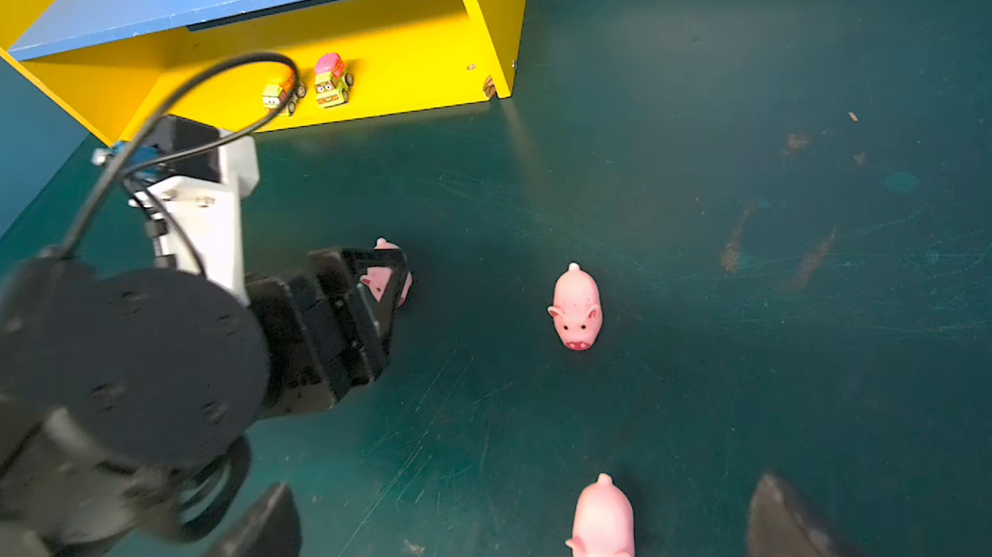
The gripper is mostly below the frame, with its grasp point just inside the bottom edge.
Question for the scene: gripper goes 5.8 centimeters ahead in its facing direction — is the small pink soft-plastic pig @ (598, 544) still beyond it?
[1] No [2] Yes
[2]
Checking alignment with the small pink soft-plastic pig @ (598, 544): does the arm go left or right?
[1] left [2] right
[2]
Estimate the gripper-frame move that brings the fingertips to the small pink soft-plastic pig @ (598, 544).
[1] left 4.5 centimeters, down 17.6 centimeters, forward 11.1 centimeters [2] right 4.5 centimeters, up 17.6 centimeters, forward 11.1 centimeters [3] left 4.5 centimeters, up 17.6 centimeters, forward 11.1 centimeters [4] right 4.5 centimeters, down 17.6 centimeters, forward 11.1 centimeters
[4]
